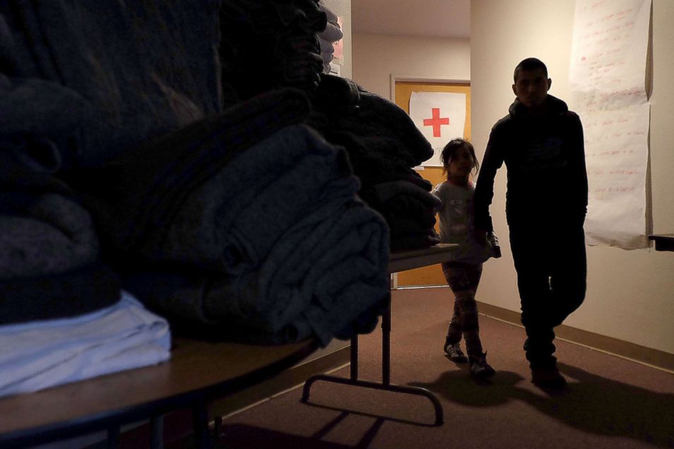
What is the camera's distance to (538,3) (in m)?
3.29

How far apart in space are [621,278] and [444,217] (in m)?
0.99

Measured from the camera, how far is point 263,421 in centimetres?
200

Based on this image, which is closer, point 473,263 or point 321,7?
point 321,7

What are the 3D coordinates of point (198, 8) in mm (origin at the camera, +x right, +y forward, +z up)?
(-216, 801, 335)

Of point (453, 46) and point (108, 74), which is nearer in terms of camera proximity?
point (108, 74)

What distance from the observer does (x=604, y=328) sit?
2.83m

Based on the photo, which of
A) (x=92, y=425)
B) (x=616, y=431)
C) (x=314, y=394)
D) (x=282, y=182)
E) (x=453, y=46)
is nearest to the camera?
(x=92, y=425)

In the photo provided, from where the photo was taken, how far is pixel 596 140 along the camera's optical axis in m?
2.79

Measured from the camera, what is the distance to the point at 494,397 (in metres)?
2.22

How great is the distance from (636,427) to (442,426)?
0.70 meters

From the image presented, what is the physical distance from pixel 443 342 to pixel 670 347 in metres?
1.20

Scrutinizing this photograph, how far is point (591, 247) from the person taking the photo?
2.90 m

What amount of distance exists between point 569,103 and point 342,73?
140cm

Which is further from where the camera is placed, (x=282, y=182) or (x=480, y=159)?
(x=480, y=159)

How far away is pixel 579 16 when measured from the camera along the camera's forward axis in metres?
2.92

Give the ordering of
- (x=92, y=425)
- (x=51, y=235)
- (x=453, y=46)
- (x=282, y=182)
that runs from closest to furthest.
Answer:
(x=92, y=425)
(x=51, y=235)
(x=282, y=182)
(x=453, y=46)

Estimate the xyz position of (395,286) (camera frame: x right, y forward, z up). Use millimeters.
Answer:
(591, 5161, -626)

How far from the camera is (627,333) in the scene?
8.83 feet

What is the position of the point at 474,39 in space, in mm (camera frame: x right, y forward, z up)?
(1039, 3888, 1402)

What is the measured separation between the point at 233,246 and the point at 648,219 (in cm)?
262

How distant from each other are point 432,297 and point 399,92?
2076 mm

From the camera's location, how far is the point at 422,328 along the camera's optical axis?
11.6 ft
